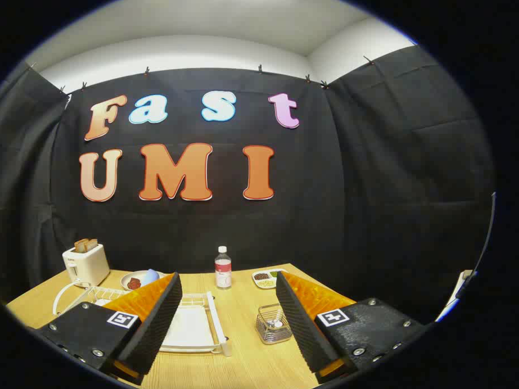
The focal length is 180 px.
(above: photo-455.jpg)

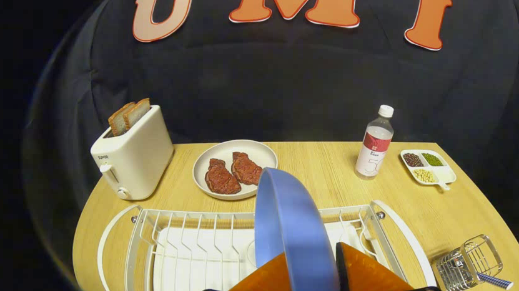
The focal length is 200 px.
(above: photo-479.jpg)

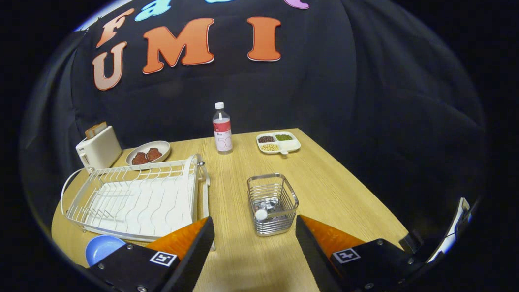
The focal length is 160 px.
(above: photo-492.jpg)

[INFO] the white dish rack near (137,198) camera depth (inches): 12.7
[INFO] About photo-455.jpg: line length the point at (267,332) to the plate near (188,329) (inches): 8.3
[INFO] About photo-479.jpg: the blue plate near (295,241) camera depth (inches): 3.5
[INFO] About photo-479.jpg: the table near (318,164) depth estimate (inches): 19.3
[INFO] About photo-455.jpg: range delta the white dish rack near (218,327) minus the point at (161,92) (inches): -20.4
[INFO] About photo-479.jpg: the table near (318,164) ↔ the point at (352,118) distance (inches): 9.5
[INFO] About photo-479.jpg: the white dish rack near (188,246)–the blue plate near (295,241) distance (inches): 11.7
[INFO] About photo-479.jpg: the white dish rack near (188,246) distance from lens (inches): 11.9
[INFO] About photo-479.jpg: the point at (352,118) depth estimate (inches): 23.6
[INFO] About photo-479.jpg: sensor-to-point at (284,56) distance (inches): 20.4
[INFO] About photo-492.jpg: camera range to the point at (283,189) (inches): 11.9
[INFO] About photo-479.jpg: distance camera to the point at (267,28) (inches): 18.7
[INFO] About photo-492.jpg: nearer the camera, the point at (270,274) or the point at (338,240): point at (338,240)
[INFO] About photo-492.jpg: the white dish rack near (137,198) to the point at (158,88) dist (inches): 22.5
